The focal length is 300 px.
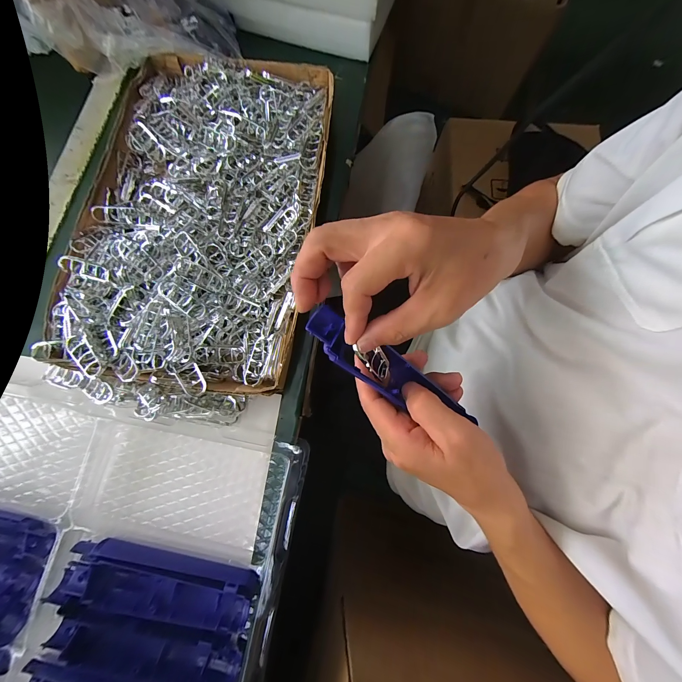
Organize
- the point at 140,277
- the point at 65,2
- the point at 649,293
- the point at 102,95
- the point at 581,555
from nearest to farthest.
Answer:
the point at 649,293 → the point at 581,555 → the point at 140,277 → the point at 65,2 → the point at 102,95

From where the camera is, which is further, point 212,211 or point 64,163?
point 64,163

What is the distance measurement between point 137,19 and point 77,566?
643 millimetres

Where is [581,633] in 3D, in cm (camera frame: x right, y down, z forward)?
(21.0, 25.6, 25.8)

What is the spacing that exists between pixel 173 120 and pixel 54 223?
20.4cm

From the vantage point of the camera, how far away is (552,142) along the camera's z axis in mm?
631

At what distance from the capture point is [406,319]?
0.199 meters

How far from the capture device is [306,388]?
34.3cm

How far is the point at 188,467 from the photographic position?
314 millimetres

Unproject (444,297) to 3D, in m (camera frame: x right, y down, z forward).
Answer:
(0.066, -0.028, 0.188)

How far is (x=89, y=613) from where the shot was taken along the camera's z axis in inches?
10.32

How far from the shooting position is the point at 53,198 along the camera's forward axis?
38.9cm

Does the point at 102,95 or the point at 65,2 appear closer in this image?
the point at 65,2

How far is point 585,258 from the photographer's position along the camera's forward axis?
0.249 meters

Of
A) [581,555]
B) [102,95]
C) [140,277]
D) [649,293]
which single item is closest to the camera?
[649,293]

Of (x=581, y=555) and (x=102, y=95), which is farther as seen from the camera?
(x=102, y=95)

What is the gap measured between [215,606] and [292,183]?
1.481 ft

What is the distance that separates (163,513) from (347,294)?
0.301 metres

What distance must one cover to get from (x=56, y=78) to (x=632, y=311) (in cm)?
110.9

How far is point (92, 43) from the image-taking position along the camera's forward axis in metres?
0.390

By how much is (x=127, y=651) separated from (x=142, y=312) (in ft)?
1.001

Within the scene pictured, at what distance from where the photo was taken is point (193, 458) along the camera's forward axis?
1.038ft

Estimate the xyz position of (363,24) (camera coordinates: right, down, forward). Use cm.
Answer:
(3.1, -42.6, 39.8)
